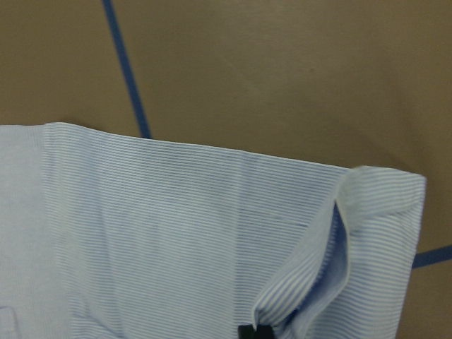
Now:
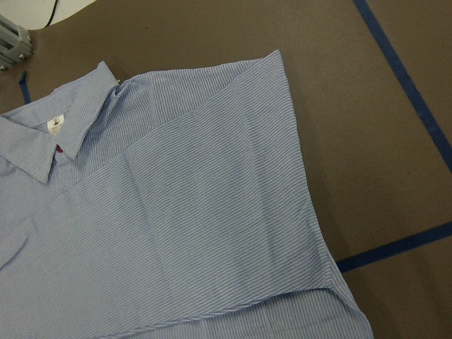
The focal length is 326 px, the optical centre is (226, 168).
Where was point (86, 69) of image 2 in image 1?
out of view
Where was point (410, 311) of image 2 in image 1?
out of view
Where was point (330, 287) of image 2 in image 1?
out of view
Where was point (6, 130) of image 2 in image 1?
out of view
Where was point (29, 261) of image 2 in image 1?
out of view
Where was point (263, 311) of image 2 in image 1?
out of view
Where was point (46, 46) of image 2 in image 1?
out of view
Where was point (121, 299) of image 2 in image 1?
out of view
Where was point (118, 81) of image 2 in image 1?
out of view
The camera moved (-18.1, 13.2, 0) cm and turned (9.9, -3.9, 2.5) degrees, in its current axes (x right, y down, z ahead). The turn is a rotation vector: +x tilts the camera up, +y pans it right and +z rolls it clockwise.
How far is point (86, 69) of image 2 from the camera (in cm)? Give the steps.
Same point in image 1: out of view, so can't triangulate
Depth ≈ 40.4 cm
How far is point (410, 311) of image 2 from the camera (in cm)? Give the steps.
Same point in image 1: out of view, so can't triangulate
Depth ≈ 25.4 cm
